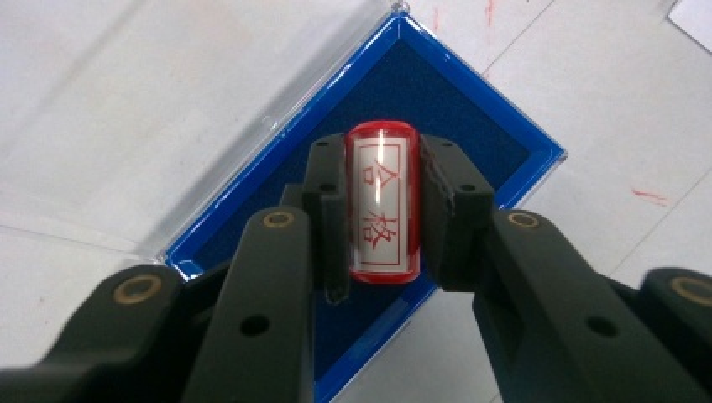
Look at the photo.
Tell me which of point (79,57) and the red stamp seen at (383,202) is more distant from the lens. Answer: point (79,57)
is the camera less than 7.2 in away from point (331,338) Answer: yes
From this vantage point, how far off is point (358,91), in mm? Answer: 140 mm
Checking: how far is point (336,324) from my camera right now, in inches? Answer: 5.3 in
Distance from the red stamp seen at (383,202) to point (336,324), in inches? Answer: 2.4 in
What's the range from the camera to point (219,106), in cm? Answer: 15.6 cm
